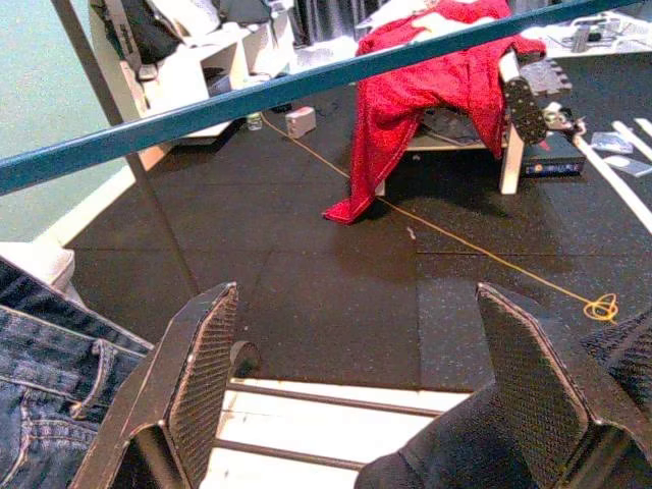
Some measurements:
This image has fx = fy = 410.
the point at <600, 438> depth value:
0.07 metres.
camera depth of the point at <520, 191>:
1.43 metres.
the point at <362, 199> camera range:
1.33 metres.
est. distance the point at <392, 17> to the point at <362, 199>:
0.77 metres.
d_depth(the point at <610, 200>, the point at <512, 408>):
1.24 metres.
